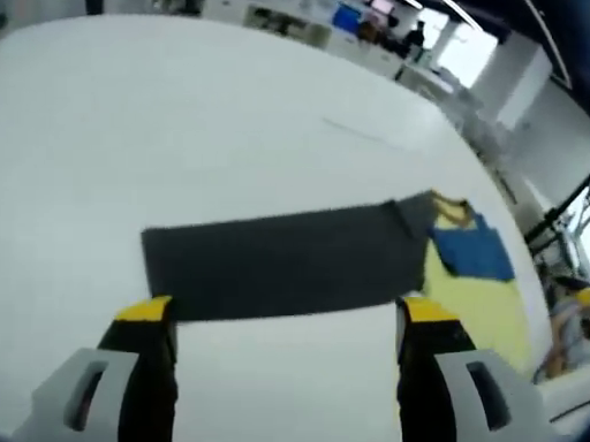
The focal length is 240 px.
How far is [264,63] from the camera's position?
510 mm

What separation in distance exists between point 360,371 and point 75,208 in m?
0.317

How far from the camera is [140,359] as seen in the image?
0.201ft

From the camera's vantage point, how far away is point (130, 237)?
7.34 inches

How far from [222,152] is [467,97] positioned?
2466 mm

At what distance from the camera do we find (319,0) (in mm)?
1525

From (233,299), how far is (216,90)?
351mm

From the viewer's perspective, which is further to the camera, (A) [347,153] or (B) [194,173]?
(A) [347,153]

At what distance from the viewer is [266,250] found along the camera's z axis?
0.766ft

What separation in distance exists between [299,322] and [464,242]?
34.9 centimetres

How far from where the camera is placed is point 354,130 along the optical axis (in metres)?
0.446

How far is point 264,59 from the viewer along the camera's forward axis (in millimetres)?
531

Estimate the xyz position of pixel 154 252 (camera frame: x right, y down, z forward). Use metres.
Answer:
(-0.122, 0.030, 0.189)

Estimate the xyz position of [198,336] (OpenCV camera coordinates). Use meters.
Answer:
(-0.074, 0.093, 0.167)

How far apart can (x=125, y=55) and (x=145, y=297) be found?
536mm

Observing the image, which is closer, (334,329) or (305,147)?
(334,329)

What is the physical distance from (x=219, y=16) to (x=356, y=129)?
1.961 m

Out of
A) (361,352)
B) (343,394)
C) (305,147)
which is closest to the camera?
(343,394)

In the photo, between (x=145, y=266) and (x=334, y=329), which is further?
(x=334, y=329)

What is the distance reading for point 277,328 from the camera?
0.637 ft

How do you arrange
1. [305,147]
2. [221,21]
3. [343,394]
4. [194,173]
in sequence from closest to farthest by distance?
[343,394] → [194,173] → [305,147] → [221,21]

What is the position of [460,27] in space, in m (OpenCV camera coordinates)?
(4.078, -4.456, 3.388)

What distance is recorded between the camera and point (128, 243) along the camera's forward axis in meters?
0.182
